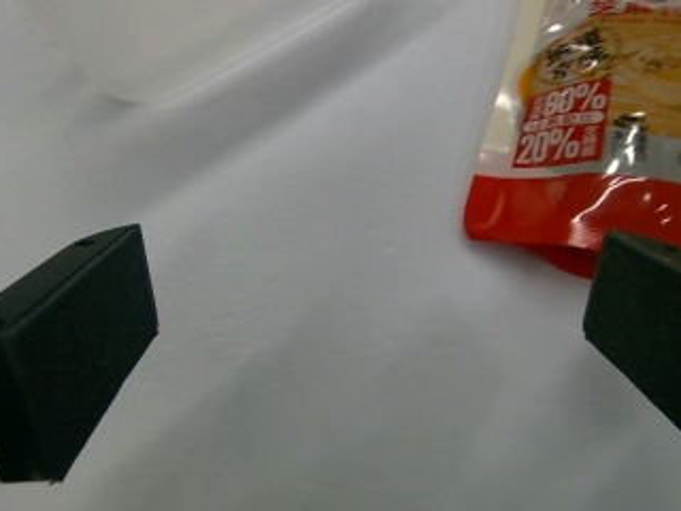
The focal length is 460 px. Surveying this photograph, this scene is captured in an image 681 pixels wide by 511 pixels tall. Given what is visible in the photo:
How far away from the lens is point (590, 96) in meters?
0.133

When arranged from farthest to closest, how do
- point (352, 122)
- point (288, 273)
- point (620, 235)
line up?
1. point (352, 122)
2. point (288, 273)
3. point (620, 235)

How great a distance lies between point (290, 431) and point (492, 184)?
0.295 feet

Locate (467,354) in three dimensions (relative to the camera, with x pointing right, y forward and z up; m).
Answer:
(0.033, 0.122, -0.026)

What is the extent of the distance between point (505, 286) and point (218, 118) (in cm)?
11.8

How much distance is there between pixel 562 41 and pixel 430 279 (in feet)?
0.300

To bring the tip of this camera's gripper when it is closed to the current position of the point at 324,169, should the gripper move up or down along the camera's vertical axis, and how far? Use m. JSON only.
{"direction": "up", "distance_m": 0.031}

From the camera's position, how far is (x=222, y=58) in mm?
177

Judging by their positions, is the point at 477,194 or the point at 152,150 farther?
the point at 152,150

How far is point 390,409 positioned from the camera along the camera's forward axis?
11.9 centimetres

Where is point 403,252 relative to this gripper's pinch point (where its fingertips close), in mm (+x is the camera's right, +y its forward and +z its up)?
(9, 27, 3)

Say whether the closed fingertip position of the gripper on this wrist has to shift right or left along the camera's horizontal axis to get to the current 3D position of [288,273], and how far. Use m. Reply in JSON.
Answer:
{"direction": "left", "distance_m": 0.025}

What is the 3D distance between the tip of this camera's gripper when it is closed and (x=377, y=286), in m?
0.024

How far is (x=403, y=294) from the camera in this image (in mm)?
132

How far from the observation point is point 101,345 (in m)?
0.075

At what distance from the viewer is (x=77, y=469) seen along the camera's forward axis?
0.123 meters

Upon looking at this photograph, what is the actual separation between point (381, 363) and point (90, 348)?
0.074 metres

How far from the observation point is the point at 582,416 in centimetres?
11.2

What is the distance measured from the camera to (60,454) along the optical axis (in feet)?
0.214

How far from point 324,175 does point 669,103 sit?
0.101 metres

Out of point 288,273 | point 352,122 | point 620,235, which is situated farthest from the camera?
point 352,122

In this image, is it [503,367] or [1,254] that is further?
[1,254]

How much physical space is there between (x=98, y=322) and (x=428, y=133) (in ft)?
0.393

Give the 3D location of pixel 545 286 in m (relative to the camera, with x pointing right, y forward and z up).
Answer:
(0.057, 0.128, -0.009)

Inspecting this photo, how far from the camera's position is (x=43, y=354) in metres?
0.063

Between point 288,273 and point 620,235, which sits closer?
point 620,235

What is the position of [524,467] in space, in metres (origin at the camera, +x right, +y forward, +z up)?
(0.044, 0.109, -0.050)
